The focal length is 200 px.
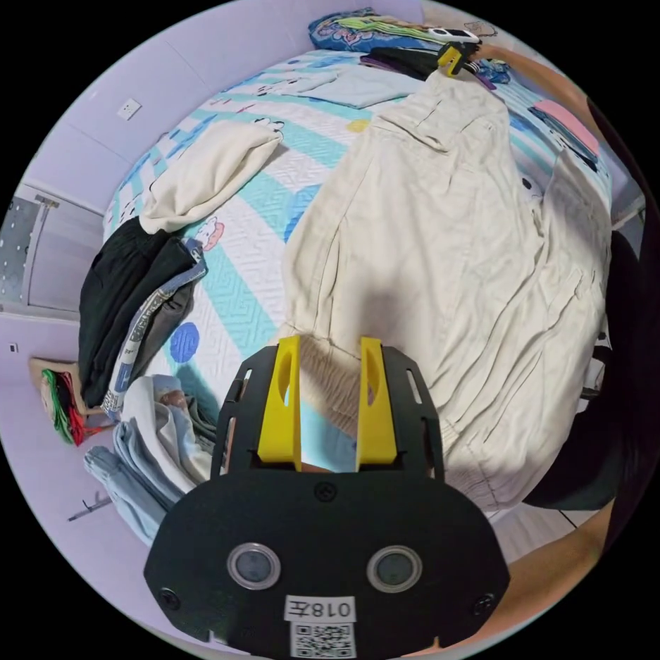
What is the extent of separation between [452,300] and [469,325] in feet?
0.130

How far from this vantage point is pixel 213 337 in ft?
1.013

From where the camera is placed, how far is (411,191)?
256mm

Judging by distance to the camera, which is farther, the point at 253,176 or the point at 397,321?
the point at 253,176

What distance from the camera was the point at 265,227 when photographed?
31.7 centimetres

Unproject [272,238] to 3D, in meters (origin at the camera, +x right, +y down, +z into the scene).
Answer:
(-0.099, -0.157, 0.312)

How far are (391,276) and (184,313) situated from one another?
37.9cm

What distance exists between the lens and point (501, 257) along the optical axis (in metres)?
0.229

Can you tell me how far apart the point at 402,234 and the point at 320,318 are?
0.164 metres

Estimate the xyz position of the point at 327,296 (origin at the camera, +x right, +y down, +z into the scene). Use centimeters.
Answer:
(-0.4, -4.2, 24.7)

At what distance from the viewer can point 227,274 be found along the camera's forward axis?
320 millimetres

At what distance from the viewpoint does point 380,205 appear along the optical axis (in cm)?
25.9

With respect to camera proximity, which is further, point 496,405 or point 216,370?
point 216,370

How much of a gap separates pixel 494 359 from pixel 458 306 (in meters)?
0.089

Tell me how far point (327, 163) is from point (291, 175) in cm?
7.6

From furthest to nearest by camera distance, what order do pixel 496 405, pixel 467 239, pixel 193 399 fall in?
pixel 193 399
pixel 467 239
pixel 496 405

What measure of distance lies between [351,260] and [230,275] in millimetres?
213

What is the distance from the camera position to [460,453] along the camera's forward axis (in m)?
0.184

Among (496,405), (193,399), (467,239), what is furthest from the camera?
(193,399)

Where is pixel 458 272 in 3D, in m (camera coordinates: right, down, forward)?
(0.174, -0.079, 0.229)

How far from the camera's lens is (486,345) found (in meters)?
0.210

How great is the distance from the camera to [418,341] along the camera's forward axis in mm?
220

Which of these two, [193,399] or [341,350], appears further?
[193,399]
